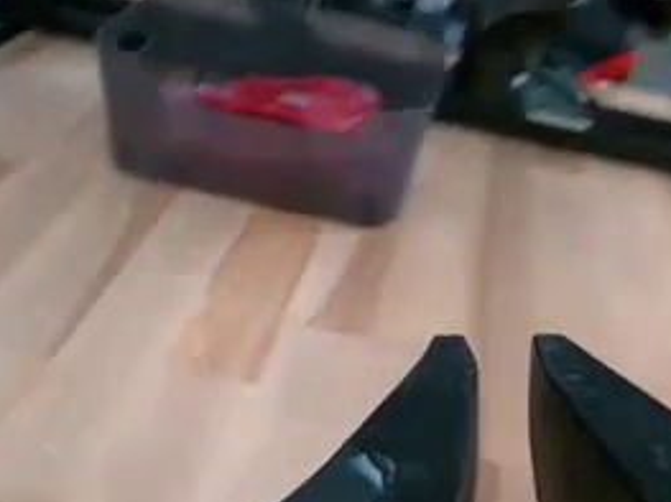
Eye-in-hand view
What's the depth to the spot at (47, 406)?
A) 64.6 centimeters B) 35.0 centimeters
B)

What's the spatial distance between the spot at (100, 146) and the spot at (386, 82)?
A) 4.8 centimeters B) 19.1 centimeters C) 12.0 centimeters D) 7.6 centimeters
B)

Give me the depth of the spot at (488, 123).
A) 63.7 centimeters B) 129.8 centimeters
A)

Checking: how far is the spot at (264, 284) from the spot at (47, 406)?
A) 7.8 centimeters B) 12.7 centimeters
B)

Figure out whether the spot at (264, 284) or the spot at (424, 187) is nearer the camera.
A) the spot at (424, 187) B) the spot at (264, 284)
B)

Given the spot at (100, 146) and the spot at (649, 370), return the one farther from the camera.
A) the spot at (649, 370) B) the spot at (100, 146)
B)

